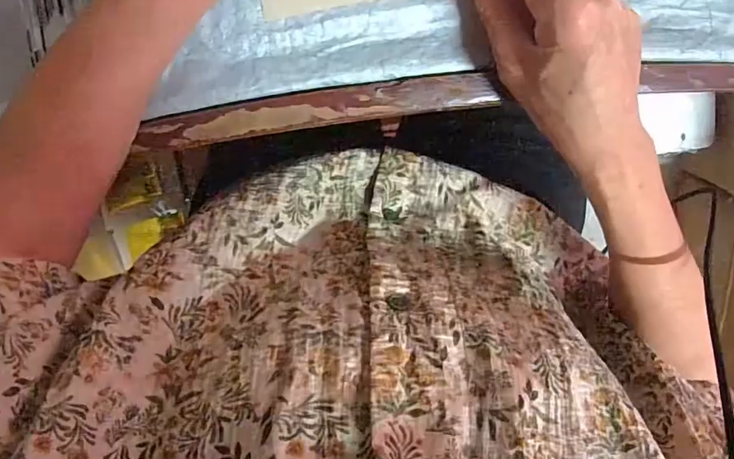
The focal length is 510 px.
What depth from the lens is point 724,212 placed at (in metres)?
0.887

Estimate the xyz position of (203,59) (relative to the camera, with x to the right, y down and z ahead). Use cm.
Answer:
(-9.7, -10.1, 28.1)

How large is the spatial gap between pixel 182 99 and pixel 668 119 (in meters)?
0.973

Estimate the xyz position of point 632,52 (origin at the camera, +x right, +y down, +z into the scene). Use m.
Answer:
(0.143, -0.094, 0.235)

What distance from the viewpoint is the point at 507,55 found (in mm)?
255

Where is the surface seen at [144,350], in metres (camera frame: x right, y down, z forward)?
(-0.102, 0.056, 0.216)

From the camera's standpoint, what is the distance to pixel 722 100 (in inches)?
33.37

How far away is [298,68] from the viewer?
0.930ft

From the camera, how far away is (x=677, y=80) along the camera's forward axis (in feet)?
0.942

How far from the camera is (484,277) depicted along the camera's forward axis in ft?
0.996

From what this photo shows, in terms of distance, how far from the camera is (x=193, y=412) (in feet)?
0.640

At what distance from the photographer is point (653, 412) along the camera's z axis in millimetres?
263

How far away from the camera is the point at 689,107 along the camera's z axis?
873 mm

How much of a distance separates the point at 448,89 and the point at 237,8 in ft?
0.437
